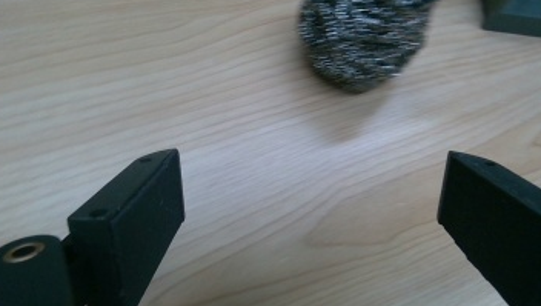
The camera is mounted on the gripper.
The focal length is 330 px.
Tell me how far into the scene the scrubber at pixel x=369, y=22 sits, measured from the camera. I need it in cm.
Approximately 13.2 cm.
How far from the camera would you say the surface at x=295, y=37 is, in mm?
Somewhere near 185 mm.
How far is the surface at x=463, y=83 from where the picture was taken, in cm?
Around 18.0 cm.
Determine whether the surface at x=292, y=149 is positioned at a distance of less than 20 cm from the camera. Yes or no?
yes
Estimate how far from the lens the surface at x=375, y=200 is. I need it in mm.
Approximately 144 mm.
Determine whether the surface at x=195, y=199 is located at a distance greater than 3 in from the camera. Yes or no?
yes
